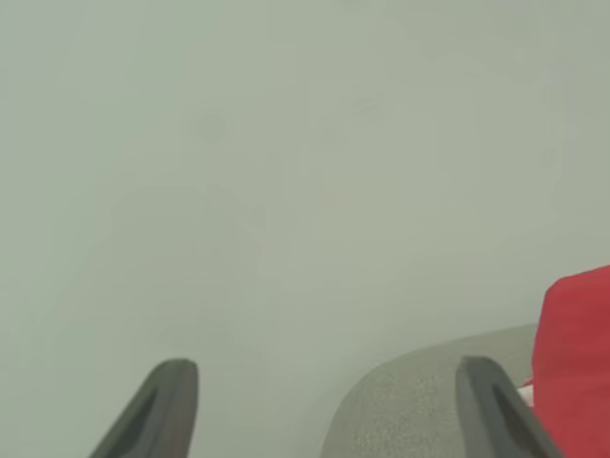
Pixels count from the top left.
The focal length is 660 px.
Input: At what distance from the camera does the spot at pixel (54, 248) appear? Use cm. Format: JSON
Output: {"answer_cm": 53.0}
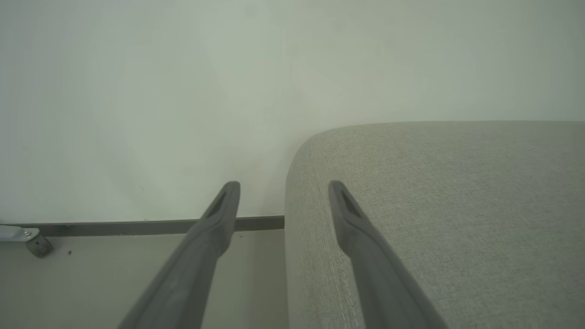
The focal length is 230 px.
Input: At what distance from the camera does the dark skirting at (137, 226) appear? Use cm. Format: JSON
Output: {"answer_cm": 60.9}
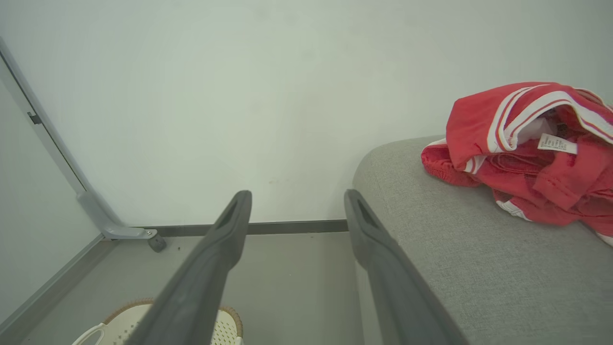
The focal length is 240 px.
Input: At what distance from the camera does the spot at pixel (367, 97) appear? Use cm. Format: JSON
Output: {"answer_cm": 54.0}
